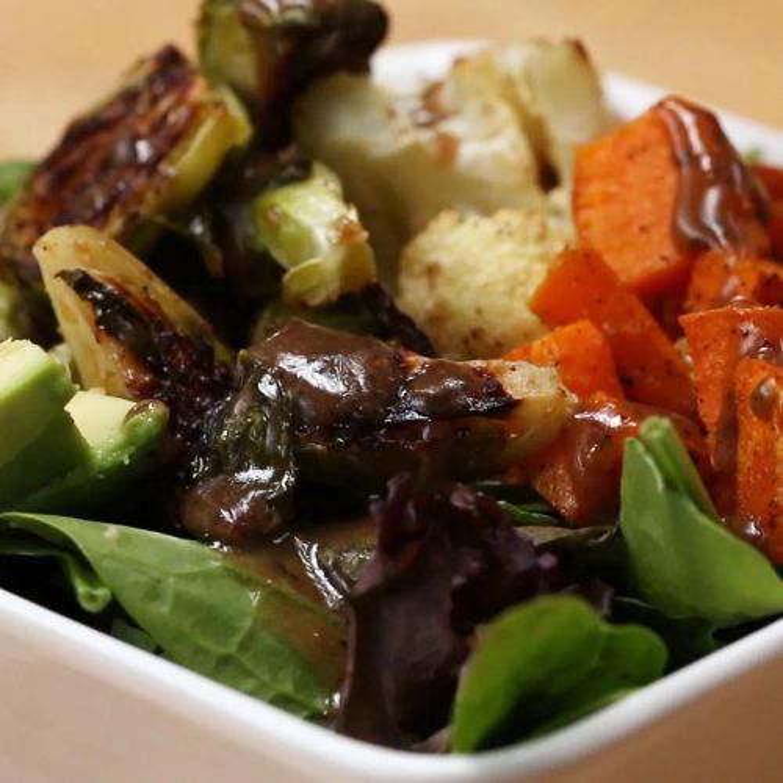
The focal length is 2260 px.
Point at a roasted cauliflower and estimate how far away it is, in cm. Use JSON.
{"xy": [454, 138], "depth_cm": 34.3}
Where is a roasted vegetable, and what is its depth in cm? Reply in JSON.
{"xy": [359, 423], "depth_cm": 25.8}
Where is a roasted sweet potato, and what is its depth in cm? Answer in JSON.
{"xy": [666, 198], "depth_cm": 31.2}
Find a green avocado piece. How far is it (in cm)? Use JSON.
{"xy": [107, 453], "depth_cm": 26.3}
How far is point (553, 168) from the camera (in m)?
0.352
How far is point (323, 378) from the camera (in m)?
0.261
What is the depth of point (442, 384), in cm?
25.9
